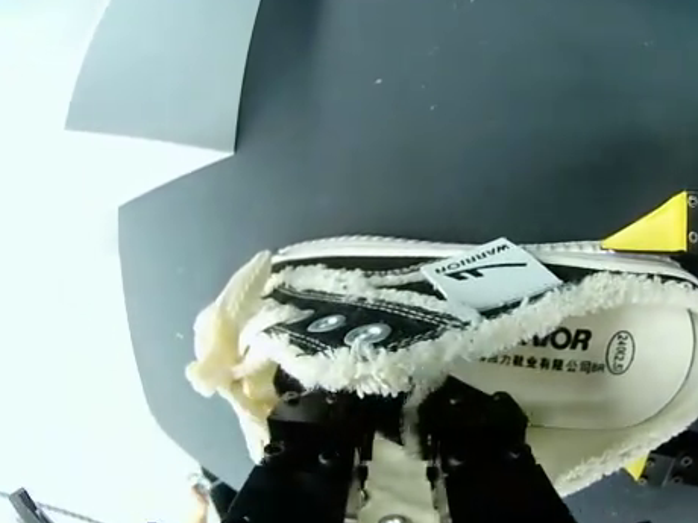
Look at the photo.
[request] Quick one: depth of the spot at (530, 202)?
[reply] ~124mm
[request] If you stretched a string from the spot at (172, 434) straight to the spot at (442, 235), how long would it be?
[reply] ~519mm
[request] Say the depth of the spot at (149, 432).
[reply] ~1029mm
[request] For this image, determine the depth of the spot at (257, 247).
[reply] ~224mm
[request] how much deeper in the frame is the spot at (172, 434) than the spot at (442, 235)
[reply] ~262mm
